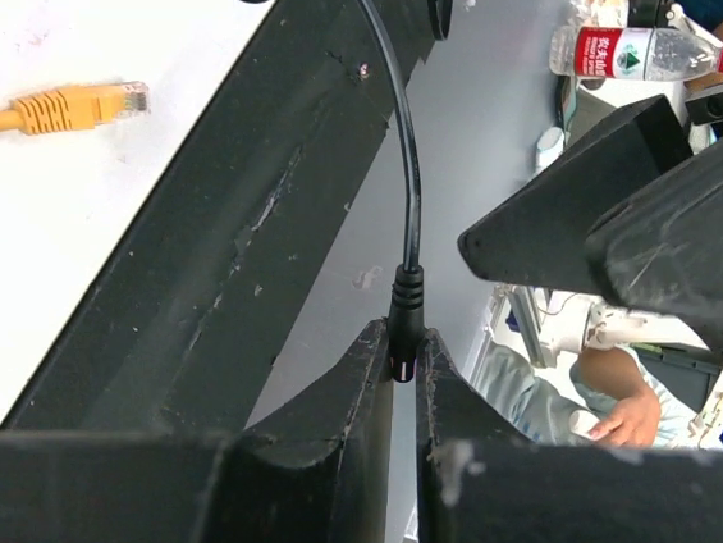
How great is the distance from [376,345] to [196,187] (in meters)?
0.17

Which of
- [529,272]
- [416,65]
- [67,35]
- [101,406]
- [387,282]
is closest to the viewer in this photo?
[529,272]

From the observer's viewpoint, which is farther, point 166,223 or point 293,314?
point 293,314

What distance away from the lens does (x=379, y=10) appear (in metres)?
0.36

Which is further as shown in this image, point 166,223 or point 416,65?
point 416,65

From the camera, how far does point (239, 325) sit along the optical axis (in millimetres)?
313

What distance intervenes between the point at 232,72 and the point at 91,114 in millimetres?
86

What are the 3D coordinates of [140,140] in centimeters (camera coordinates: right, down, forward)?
(-9.0, -5.4, 23.9)

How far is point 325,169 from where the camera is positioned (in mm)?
348

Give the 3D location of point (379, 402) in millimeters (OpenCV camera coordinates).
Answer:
(4, 25, 105)

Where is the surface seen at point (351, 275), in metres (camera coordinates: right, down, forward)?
(-0.006, 0.003, 0.406)

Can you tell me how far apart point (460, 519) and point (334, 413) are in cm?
5.8

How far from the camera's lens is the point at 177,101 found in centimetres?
25.0

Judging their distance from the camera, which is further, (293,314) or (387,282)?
(387,282)

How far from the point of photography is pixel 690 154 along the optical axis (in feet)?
0.49

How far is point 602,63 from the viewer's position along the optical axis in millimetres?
684

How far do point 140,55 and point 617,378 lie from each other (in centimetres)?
100.1

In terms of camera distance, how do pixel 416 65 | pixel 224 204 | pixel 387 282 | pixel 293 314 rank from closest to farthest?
pixel 224 204
pixel 293 314
pixel 416 65
pixel 387 282

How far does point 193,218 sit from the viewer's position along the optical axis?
271 mm

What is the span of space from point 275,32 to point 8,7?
128 millimetres

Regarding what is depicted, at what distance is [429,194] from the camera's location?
49.1 centimetres

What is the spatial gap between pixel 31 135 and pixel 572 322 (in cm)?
90.3

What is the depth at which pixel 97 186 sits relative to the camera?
0.23 meters
